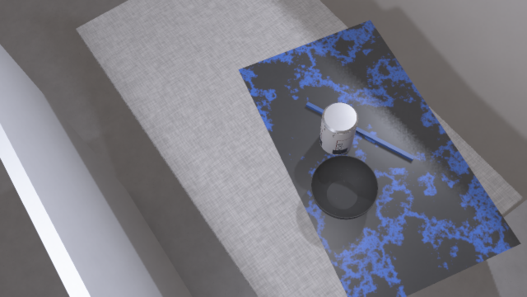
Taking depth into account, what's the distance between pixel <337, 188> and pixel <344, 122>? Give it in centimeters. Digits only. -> 15
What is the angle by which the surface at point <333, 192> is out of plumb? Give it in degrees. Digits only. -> 90
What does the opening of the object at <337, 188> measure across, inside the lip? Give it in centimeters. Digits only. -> 13
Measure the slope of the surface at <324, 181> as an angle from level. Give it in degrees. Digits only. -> 40
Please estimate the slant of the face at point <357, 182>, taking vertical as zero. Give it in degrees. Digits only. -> 54
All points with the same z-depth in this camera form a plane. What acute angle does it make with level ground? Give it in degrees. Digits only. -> 26
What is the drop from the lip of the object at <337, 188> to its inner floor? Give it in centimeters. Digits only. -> 5
